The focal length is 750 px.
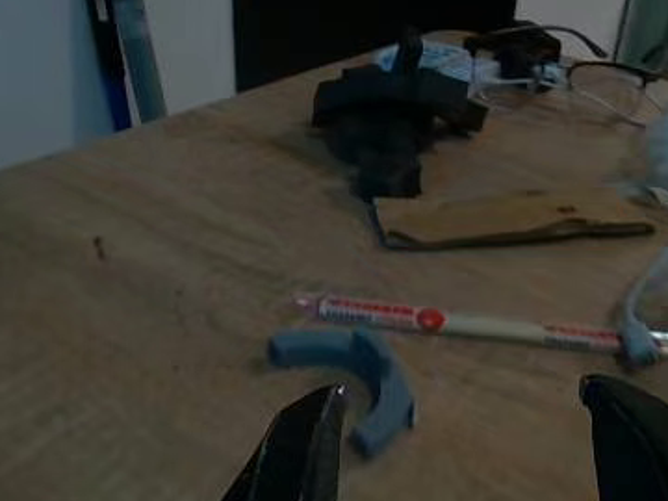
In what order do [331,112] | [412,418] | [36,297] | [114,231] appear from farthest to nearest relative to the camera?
[331,112] > [114,231] > [36,297] > [412,418]

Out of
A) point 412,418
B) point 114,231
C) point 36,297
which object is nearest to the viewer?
point 412,418

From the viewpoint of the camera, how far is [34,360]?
0.276 meters

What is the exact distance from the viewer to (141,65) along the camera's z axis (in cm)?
83.5

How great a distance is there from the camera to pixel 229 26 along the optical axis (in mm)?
975

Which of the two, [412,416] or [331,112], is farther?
[331,112]

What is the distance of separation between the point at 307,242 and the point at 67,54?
55.8 cm

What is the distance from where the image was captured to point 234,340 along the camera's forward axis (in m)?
0.292

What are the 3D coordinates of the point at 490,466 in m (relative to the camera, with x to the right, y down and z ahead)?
(0.050, 0.069, 0.237)

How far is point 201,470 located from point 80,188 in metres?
0.210

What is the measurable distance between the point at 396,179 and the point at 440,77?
0.096 metres

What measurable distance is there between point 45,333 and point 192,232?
9.3cm

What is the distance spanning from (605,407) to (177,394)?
19.1cm

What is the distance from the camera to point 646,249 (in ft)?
1.211

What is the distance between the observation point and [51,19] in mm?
791

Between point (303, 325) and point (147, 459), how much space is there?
0.087 meters

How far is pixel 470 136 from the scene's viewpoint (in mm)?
498

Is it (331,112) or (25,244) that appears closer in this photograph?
(25,244)

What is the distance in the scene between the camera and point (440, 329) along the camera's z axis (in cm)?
30.2

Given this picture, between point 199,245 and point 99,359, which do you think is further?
point 199,245

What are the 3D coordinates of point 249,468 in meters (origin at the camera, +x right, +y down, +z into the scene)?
(-0.010, 0.025, 0.087)

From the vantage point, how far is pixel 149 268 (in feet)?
1.095

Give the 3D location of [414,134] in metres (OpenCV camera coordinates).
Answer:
(0.048, -0.068, 0.451)
